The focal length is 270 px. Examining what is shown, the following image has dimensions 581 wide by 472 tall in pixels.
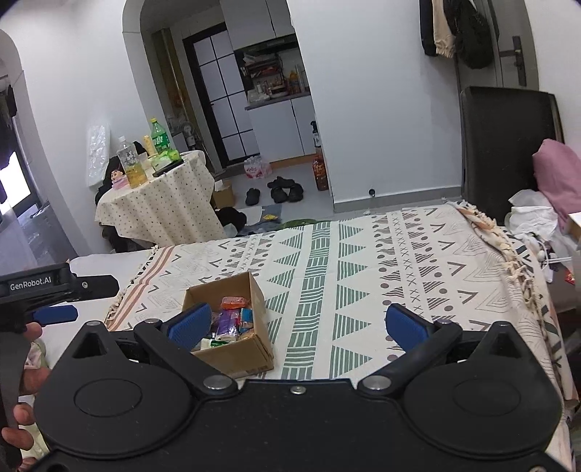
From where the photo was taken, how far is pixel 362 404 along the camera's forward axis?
0.05 m

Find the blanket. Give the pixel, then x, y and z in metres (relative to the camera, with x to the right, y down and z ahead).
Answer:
(418, 276), at (0.264, 0.082, 0.550)

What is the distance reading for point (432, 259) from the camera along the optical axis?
1.891 feet

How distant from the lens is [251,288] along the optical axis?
518 mm

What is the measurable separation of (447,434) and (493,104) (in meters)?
0.86

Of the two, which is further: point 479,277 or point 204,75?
point 204,75

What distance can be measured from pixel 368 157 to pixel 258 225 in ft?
2.97

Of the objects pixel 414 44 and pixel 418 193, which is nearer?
pixel 414 44

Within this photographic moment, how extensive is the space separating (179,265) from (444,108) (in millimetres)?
1668

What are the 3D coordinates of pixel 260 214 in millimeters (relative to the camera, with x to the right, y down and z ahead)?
(-287, -189, 2090)

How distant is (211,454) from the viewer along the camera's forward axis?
3.5cm

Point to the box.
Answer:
[260,301]

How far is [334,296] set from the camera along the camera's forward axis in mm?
577

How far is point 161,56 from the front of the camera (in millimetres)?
2586

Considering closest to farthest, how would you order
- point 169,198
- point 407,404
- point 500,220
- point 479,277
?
point 407,404, point 479,277, point 500,220, point 169,198

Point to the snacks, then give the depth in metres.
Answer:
[232,321], 0.519 metres

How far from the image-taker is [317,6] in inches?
43.93

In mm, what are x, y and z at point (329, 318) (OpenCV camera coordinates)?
(63, 159, 525)

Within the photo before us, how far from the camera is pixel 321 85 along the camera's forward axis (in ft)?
4.62

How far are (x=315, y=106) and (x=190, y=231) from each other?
3.345ft
